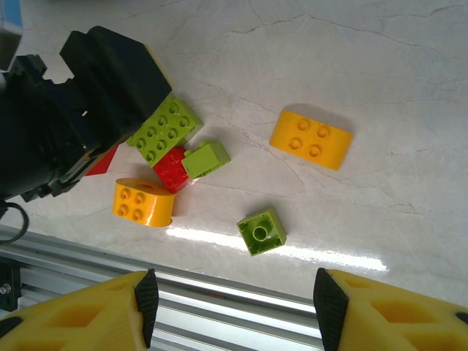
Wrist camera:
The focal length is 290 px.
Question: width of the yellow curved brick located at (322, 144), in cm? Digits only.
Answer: 3.1

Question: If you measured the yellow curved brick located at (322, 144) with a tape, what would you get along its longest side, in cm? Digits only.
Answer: 6.1

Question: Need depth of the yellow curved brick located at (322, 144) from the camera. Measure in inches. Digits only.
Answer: 8.9

